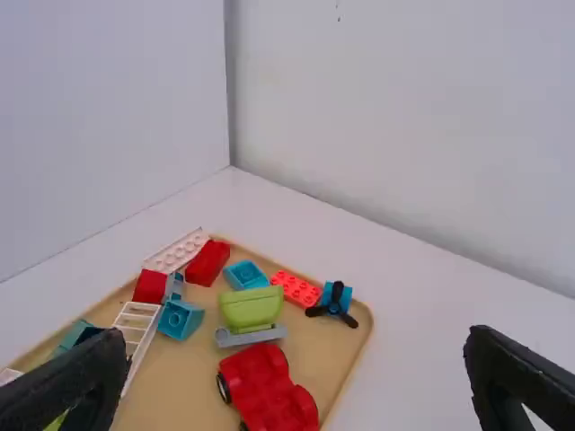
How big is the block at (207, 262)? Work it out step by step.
Real size ≈ 6.3 cm
Endpoints: (193, 283), (222, 242)
Size in pixels = √((222 - 193)² + (283 - 242)²) = 50 px
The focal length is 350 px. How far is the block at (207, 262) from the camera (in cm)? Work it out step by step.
Depth = focal length · real size / size in pixels = 350 · 6.3 / 50 = 44.1 cm
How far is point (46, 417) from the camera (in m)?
0.065
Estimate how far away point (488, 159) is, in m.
0.467
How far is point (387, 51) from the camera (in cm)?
47.9
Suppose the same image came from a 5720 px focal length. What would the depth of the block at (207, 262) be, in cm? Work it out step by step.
Depth = focal length · real size / size in pixels = 5720 · 6.3 / 50 = 720.7 cm
